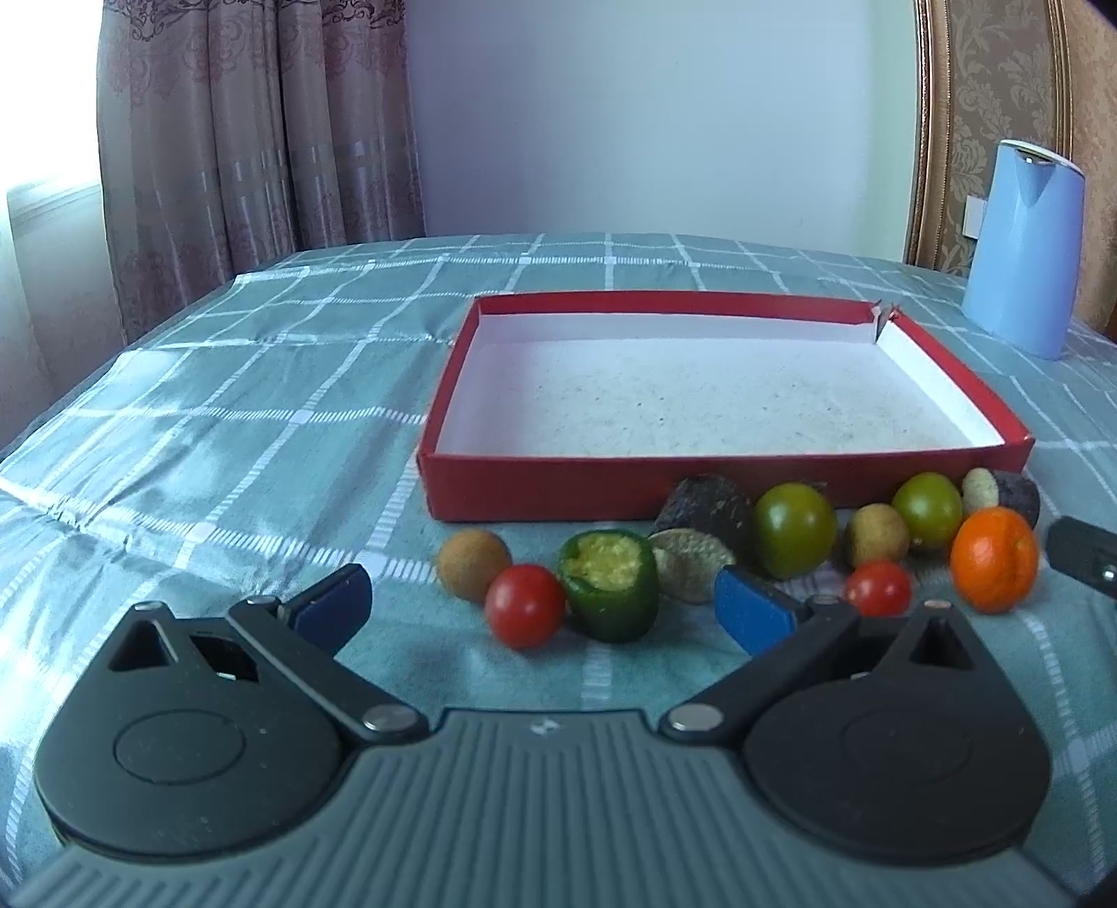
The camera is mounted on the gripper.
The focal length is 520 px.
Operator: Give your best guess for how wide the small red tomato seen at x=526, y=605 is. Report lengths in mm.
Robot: About 27 mm
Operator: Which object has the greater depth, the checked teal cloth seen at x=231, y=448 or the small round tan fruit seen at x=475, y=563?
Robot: The checked teal cloth
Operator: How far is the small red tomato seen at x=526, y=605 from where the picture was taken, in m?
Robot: About 0.152 m
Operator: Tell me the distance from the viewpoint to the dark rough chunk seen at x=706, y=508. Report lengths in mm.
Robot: About 169 mm
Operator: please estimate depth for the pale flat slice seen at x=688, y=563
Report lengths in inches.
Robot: About 6.5 in
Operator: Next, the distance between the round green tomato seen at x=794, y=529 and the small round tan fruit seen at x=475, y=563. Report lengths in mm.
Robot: About 113 mm
